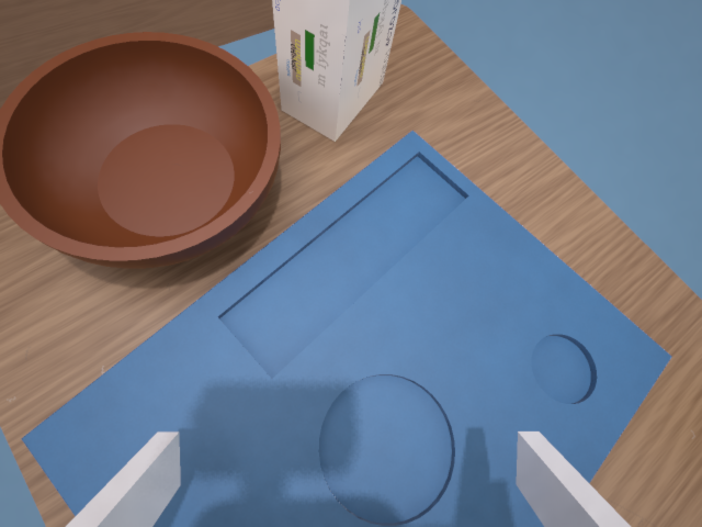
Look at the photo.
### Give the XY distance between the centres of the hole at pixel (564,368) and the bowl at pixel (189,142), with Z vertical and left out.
approx. 19 centimetres

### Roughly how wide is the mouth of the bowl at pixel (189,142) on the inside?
approx. 9 centimetres

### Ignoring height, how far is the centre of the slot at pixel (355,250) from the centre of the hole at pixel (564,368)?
approx. 10 centimetres

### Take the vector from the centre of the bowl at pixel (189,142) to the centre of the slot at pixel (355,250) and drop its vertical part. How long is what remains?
approx. 9 centimetres

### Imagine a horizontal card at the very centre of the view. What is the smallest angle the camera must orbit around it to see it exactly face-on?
approx. 22 deg

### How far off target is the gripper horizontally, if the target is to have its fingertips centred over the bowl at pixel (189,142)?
approx. 14 centimetres

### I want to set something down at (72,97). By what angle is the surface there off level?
approx. 69 deg

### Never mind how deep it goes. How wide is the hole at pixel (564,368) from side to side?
approx. 3 centimetres

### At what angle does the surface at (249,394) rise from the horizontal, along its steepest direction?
approx. 0 deg

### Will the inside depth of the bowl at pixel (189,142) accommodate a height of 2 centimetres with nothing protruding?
yes

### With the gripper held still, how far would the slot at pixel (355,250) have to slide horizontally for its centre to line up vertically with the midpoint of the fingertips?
approx. 8 centimetres

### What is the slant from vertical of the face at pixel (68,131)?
approx. 37 deg

